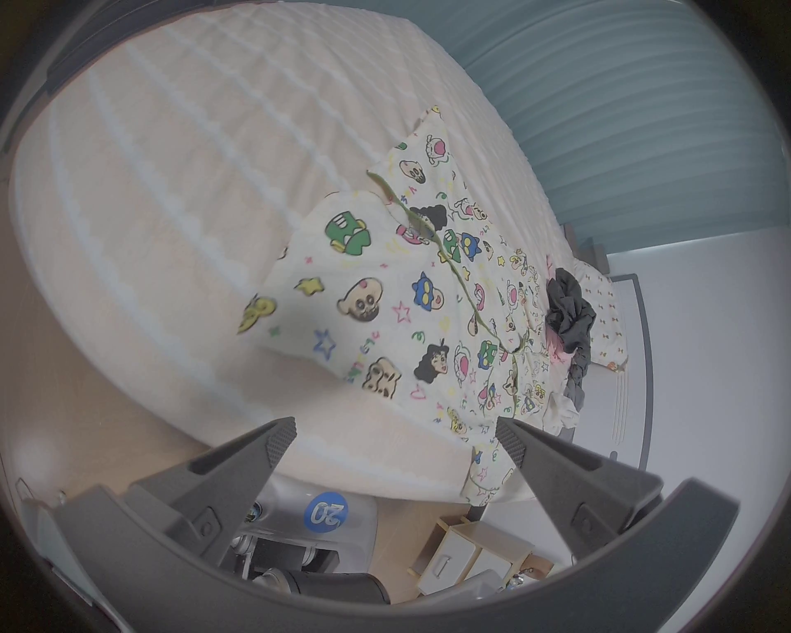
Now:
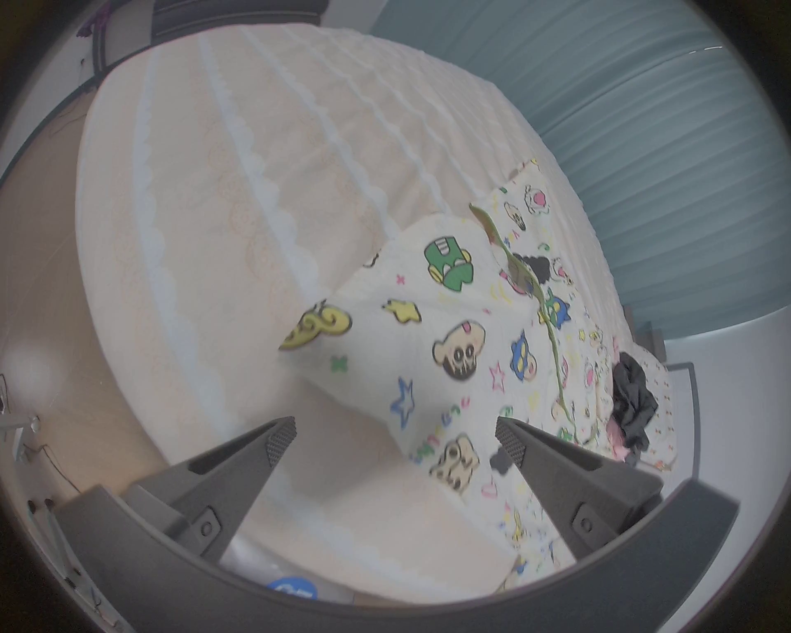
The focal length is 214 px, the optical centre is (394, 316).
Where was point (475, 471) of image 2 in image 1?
[399, 381]
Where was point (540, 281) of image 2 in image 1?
[437, 228]
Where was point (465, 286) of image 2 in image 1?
[365, 248]
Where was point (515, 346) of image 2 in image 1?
[416, 286]
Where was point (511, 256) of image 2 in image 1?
[408, 211]
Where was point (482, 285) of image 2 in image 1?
[379, 244]
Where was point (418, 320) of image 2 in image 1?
[321, 290]
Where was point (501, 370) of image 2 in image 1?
[406, 306]
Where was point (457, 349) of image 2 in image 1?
[358, 300]
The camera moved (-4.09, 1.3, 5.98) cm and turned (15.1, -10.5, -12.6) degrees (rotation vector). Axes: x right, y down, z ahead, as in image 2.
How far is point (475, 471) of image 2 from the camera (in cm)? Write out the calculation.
In image 1: (399, 381)
Lens distortion: too large to triangulate
Depth ≈ 14.5 cm
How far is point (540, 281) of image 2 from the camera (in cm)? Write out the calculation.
In image 1: (437, 228)
Lens distortion: too large to triangulate
Depth ≈ 20.5 cm
